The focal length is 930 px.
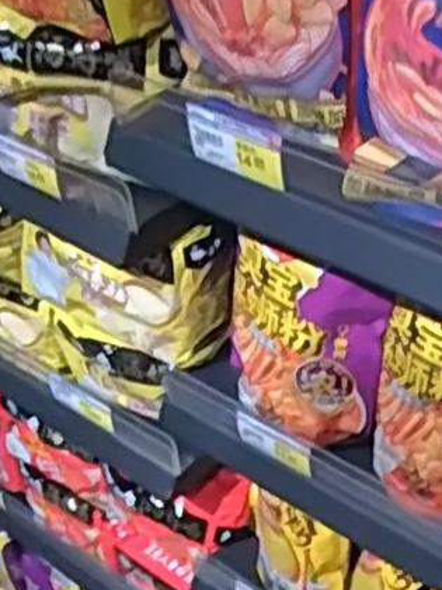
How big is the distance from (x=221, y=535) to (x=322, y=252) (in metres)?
0.504

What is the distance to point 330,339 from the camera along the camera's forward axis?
0.698 m

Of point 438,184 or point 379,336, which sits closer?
point 438,184

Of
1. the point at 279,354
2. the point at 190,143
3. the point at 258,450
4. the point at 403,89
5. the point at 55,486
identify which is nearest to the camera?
the point at 403,89

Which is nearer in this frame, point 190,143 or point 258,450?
point 190,143

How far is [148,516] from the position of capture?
1.116 m

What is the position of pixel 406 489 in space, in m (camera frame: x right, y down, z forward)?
(0.147, 0.154, 0.724)

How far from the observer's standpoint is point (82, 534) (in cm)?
129.2

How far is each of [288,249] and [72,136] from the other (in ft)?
0.783

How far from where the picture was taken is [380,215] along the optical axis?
58.6 centimetres

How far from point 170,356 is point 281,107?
0.301m

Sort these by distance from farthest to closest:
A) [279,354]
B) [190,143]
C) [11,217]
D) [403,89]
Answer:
[11,217], [279,354], [190,143], [403,89]

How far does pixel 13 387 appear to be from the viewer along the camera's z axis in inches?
45.50

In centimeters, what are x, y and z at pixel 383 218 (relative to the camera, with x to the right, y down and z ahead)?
(10.1, -4.7, 58.7)

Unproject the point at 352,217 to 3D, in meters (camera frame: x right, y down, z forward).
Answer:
(0.084, -0.048, 0.601)

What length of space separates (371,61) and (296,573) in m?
0.548

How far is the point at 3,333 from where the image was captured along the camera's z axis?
108.4 centimetres

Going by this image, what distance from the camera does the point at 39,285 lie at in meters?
0.942

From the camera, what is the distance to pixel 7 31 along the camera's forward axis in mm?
796

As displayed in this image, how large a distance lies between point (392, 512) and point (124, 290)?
12.10 inches

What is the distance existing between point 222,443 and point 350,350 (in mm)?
209

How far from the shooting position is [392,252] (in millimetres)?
600

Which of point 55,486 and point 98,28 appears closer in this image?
point 98,28
